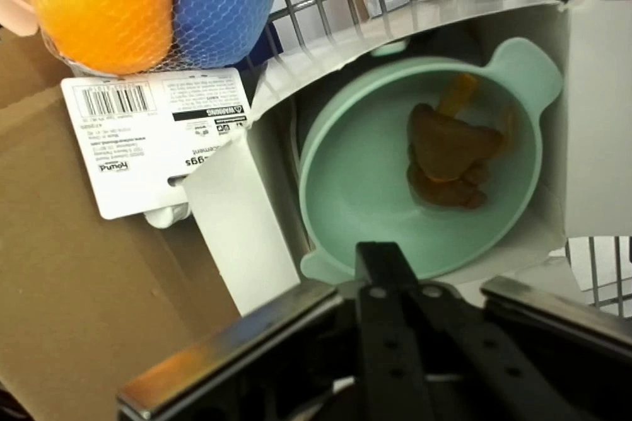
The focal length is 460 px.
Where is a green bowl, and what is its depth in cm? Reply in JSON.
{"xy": [362, 202], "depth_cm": 27.7}
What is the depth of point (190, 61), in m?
0.260
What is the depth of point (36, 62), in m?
0.239
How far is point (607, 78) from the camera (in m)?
0.196
